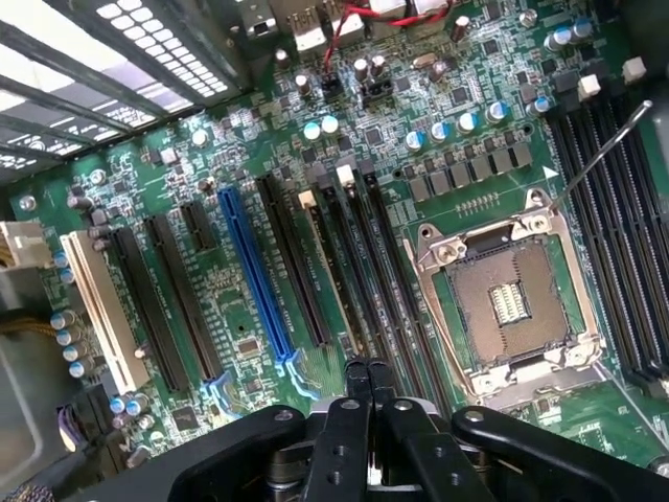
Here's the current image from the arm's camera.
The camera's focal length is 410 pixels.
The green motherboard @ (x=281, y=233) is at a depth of twenty centimetres.
